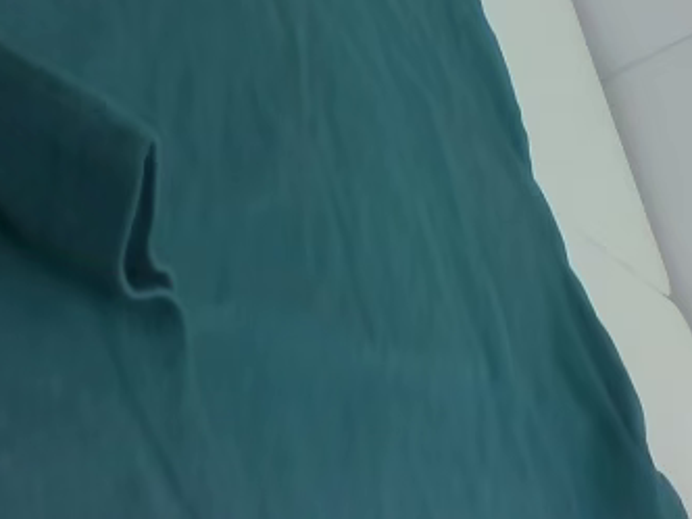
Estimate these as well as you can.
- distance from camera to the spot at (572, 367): 24.5 inches
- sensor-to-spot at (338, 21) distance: 21.7 inches
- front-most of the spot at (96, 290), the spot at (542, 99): The spot at (96, 290)
